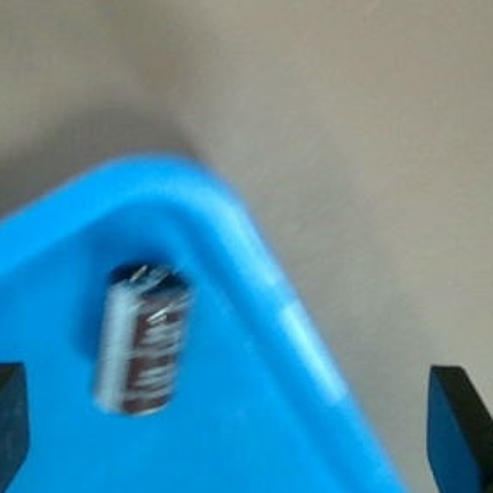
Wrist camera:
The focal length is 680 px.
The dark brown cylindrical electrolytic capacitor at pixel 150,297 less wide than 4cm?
Yes

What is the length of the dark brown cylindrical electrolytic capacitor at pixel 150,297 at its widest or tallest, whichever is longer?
5.3cm

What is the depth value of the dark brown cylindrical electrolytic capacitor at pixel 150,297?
23.0cm

